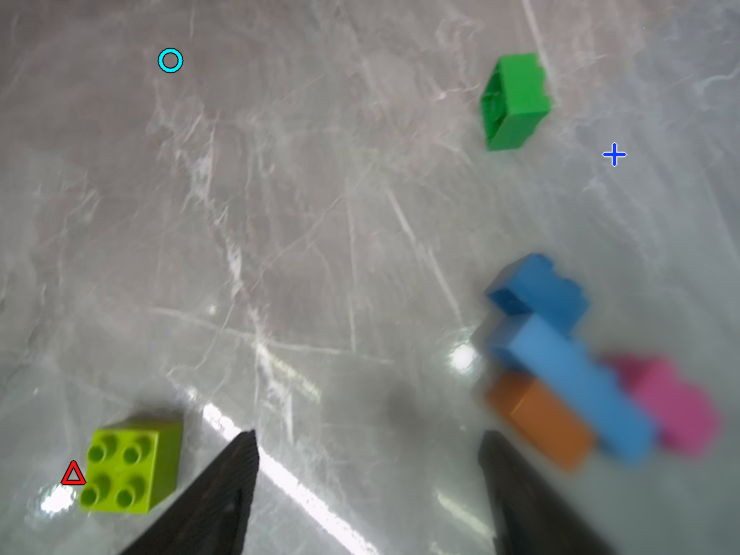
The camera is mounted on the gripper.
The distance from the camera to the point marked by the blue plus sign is 17.9 centimetres.
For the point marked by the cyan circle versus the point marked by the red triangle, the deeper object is the point marked by the cyan circle.
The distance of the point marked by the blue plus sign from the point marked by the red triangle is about 33.5 centimetres.
